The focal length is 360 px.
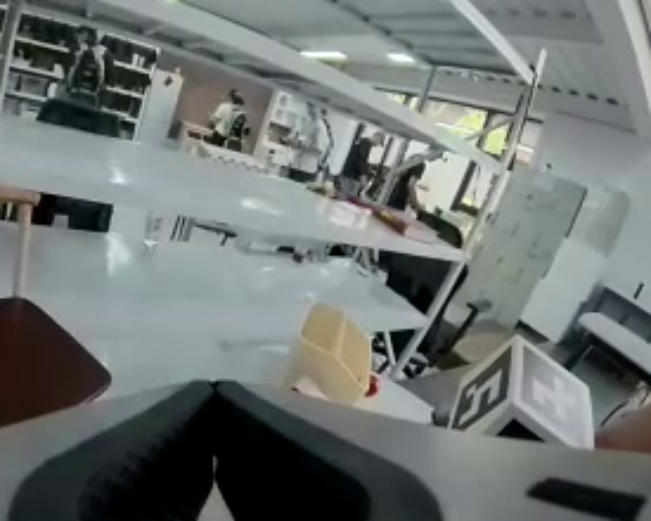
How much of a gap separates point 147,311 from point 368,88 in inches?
36.56

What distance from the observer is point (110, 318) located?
0.875 meters

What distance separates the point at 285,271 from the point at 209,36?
118.0 cm

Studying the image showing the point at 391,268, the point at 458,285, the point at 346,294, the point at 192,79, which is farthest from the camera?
the point at 192,79

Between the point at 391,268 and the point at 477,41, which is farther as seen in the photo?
the point at 391,268

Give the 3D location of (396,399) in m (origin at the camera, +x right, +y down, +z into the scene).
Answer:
(0.121, 0.225, 0.598)

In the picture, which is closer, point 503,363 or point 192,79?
point 503,363

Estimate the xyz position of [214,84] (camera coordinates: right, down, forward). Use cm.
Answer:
(-165.9, -283.2, 505.6)

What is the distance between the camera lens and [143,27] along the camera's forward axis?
0.904 m

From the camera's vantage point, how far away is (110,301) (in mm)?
934

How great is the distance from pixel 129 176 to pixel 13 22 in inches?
28.27

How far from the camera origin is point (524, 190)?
413.2 centimetres

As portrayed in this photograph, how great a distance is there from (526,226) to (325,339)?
4296 mm

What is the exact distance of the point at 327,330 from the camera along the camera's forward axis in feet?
1.677

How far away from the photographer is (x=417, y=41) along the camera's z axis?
1.593 metres

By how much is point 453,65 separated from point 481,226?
839mm

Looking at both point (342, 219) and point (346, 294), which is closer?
point (342, 219)

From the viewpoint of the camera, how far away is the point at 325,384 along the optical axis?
0.418 m

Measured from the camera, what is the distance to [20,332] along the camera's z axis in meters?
0.553

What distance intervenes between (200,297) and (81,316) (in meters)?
0.429

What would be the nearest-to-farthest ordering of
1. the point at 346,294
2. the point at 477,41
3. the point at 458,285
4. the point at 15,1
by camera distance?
the point at 15,1 → the point at 477,41 → the point at 346,294 → the point at 458,285

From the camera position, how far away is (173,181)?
0.910 m

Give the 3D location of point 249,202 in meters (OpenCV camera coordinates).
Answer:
(-0.217, -0.169, 1.023)
